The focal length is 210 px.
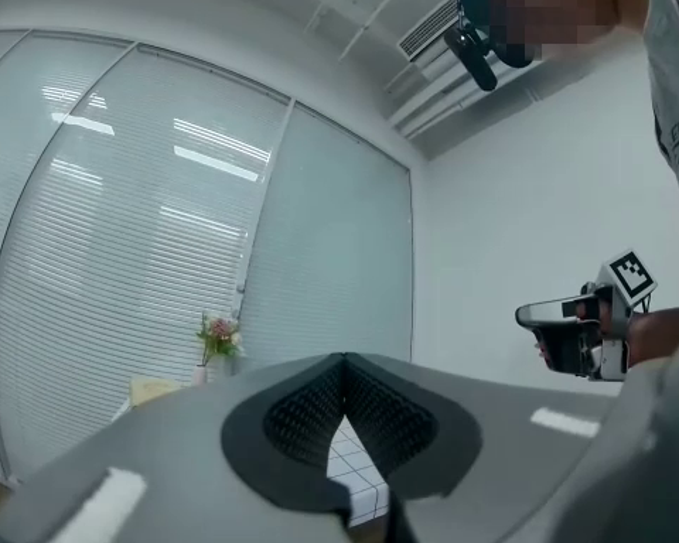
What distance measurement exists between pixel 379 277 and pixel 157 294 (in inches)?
43.76

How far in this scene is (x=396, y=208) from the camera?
1.471m

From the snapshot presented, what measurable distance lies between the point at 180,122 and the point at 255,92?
504mm

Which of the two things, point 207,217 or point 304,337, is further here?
point 304,337

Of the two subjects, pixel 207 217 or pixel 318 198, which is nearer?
pixel 207 217

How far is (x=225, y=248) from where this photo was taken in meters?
0.839

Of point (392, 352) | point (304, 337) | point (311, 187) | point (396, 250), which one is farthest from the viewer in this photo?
point (396, 250)

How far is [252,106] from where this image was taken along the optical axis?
0.967 m

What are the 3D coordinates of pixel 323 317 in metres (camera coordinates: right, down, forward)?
(-0.080, 0.227, 1.043)

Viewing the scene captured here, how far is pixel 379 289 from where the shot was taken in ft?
4.159

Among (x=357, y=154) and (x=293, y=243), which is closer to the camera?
(x=293, y=243)

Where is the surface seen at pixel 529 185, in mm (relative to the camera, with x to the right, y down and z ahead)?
(1320, -572, 1098)

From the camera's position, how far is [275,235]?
38.07 inches

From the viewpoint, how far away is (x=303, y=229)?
1.050m

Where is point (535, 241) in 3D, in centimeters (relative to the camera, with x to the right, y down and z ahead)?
(123.2, -16.9, 104.1)

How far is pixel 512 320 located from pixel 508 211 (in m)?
0.747

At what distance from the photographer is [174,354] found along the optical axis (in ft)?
2.231

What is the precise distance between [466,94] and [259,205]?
1763mm

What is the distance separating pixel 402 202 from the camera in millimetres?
1522

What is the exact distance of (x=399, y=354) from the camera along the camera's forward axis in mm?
1282

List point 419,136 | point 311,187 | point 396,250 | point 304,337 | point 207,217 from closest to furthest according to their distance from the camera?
point 207,217
point 304,337
point 311,187
point 396,250
point 419,136

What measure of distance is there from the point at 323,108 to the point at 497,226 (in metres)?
1.475

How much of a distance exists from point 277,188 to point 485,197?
148.2 cm
